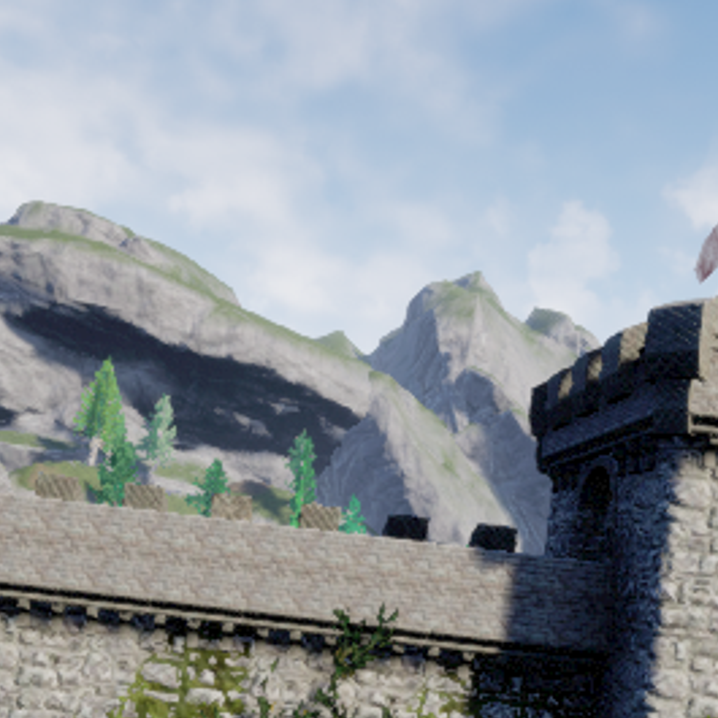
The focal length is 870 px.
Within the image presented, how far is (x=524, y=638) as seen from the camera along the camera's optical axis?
24413 mm

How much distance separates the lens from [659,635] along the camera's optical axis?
22.4 m

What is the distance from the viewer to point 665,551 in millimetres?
22968

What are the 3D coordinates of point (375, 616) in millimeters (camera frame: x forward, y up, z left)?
(24139, -7483, -439)

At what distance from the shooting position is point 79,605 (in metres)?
23.4

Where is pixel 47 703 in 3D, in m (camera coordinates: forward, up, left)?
(23.04, -10.03, 9.14)

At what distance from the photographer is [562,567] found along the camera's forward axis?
2500 centimetres

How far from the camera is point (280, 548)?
24322 millimetres

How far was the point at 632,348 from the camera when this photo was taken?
2597cm

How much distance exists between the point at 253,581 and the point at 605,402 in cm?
1199

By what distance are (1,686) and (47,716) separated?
163 centimetres

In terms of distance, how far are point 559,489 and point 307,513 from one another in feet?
29.8

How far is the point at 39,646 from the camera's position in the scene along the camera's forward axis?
2342 centimetres

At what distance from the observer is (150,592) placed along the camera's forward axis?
2365 centimetres

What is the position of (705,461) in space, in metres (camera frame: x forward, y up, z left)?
(23.35, -2.92, -8.77)
